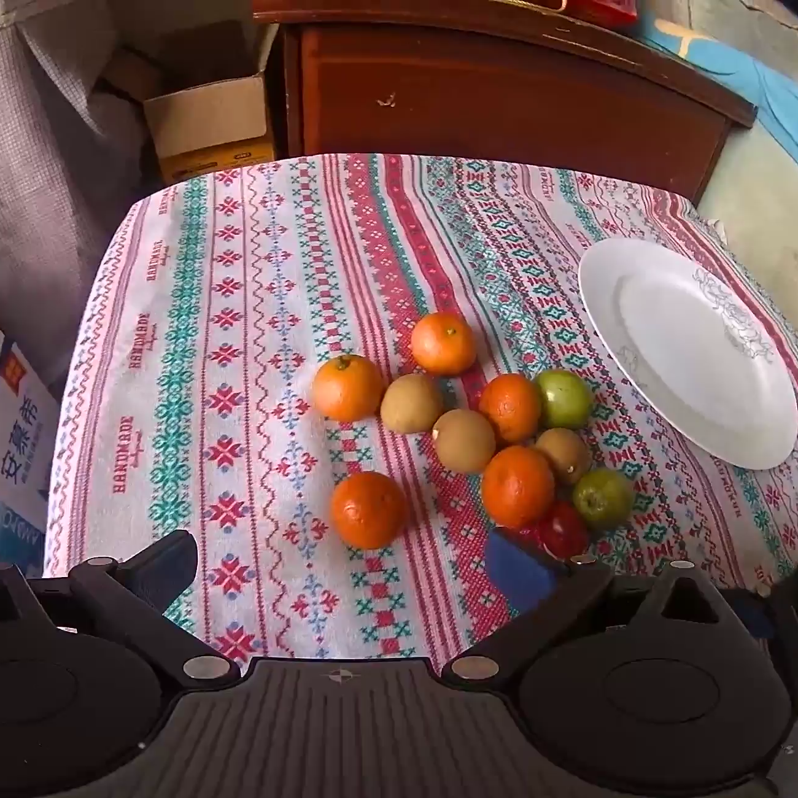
If a spotlight crossed the photo starting at the right edge, would it light the white plate at 677,331 after or before lighting the centre?
(A) before
(B) after
A
Turning the image 90 degrees counterclockwise, in which half would the cloth at 234,281 land, bottom or top?
(A) top
(B) bottom
B
Would you be wrong to say the white plate at 677,331 is in neither the centre nor the left of the picture?
(A) no
(B) yes
A
